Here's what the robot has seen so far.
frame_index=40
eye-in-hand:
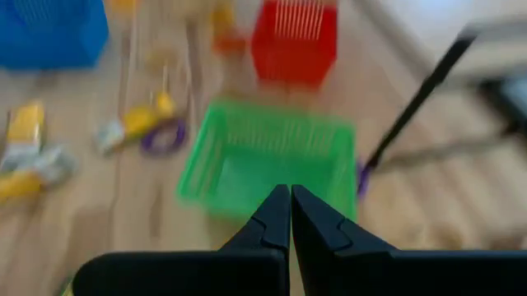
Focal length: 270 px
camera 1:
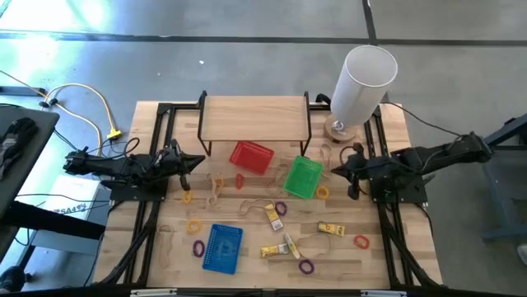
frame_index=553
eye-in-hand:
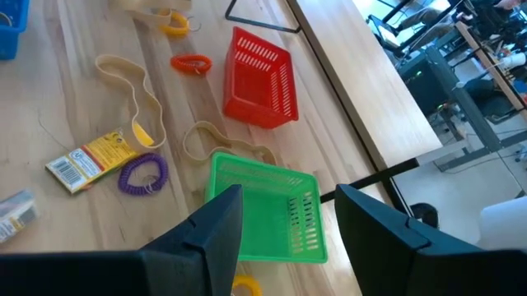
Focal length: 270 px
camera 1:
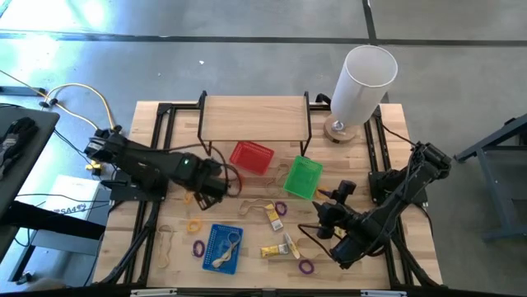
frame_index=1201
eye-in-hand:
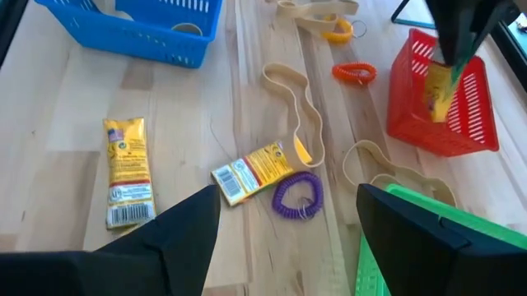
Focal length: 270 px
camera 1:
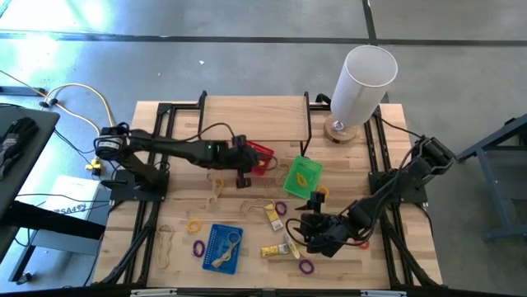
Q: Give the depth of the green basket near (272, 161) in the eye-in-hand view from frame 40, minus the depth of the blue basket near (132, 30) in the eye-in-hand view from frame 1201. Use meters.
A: 0.059 meters
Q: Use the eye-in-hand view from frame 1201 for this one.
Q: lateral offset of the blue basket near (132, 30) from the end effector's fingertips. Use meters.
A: 0.139 meters to the left
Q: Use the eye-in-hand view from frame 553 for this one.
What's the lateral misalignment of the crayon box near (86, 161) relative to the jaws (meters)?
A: 0.194 meters to the left
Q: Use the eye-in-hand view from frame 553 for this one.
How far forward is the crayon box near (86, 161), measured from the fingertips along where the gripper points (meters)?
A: 0.146 meters
